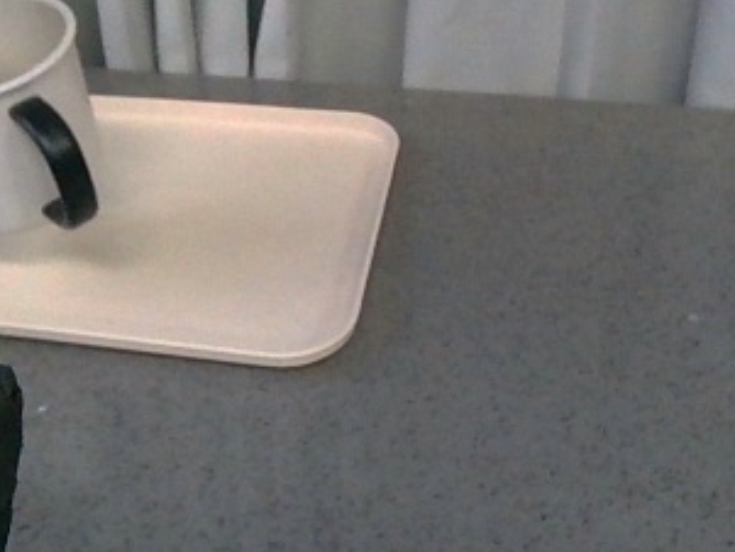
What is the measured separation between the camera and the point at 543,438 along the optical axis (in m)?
0.42

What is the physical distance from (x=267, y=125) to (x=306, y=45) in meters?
0.09

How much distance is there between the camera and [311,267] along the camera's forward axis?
20.17 inches

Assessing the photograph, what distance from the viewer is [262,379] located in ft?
1.47

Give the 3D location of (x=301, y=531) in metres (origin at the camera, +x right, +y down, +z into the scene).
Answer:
(-0.026, 0.097, 0.384)

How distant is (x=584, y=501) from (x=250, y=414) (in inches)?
5.68

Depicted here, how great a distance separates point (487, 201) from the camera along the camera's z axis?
56.4 cm

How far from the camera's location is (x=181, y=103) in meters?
0.64

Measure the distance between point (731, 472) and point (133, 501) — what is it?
0.791 ft

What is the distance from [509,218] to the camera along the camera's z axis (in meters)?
0.55

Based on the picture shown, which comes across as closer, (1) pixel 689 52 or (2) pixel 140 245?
(2) pixel 140 245

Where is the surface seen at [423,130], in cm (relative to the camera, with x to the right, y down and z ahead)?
(3.6, -9.5, 63.1)

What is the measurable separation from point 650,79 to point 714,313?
0.23 meters

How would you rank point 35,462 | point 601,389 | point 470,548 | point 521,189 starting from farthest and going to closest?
point 521,189, point 601,389, point 35,462, point 470,548

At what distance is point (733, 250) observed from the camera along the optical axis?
0.52m

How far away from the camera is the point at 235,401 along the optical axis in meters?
0.44

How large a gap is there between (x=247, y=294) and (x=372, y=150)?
156 millimetres

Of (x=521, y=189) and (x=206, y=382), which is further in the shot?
(x=521, y=189)

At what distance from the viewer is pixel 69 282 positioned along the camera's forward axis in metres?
0.50

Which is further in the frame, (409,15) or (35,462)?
(409,15)

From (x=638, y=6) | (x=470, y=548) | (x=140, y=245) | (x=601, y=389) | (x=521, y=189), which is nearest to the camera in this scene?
(x=470, y=548)

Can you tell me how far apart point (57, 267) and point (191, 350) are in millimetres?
107

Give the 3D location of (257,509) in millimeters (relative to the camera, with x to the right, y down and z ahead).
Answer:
(-43, 91, 391)
